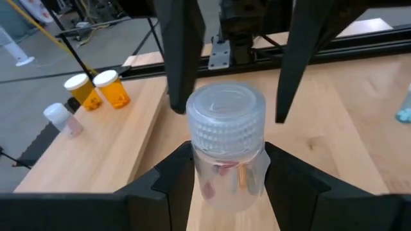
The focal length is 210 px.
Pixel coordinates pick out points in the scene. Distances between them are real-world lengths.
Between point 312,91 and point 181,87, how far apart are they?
378 mm

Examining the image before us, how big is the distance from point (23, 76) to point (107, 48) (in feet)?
4.370

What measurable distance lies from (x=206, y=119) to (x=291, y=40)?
0.045 meters

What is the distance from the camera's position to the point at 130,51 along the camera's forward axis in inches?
114.53

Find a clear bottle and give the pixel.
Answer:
(226, 151)

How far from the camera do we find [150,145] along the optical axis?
391mm

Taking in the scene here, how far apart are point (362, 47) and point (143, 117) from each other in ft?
1.558

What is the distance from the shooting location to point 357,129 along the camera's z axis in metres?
0.320

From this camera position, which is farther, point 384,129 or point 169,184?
point 384,129

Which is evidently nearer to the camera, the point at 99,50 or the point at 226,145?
the point at 226,145

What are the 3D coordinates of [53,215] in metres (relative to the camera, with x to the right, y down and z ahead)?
(-0.028, 0.017, 0.037)

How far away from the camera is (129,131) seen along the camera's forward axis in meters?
0.364

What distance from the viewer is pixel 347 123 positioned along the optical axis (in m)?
0.334

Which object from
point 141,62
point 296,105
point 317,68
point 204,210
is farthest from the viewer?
point 141,62

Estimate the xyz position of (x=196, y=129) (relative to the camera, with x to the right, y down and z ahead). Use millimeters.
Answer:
(-4, 4, 76)

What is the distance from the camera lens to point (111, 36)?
351.9 cm

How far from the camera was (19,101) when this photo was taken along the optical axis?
258.4cm

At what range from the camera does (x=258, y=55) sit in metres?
0.493
